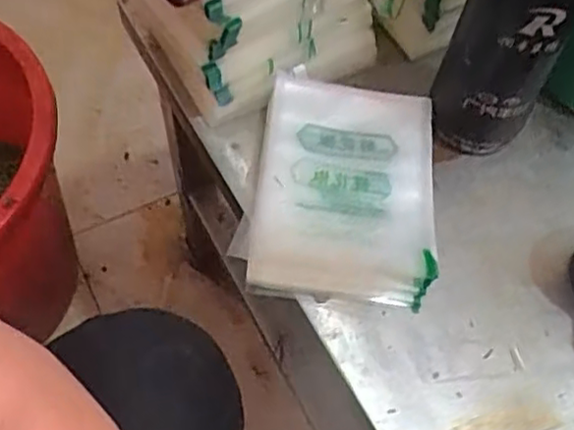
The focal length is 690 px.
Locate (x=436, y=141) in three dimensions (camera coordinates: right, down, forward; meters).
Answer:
(0.107, -0.053, 0.499)

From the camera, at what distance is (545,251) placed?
0.458 m

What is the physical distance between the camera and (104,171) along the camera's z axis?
40.03 inches

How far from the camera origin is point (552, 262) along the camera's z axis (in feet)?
1.486

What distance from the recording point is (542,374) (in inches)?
16.25

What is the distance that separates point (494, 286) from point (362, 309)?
0.088 m

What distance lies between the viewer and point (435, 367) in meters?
0.411

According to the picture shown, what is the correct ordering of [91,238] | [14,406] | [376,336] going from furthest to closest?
1. [91,238]
2. [376,336]
3. [14,406]

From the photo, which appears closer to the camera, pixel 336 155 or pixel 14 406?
pixel 14 406

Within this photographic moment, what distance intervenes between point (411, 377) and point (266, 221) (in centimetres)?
12.6

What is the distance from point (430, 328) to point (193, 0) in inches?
9.59

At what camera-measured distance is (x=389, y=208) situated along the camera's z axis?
0.446 m

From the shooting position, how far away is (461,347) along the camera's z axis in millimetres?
420

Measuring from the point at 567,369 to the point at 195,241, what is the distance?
1.611 feet

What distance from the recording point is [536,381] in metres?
0.410

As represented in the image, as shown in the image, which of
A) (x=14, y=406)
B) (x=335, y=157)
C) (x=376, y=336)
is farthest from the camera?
(x=335, y=157)

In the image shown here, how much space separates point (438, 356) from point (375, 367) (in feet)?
0.129

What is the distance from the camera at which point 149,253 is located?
94.8cm

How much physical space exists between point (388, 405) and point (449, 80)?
225 mm

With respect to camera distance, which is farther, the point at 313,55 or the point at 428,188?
the point at 313,55

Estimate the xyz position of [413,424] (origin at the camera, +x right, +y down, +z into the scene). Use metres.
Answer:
(0.072, 0.119, 0.395)

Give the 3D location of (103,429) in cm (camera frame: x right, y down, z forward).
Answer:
(-8.1, 9.4, 30.2)
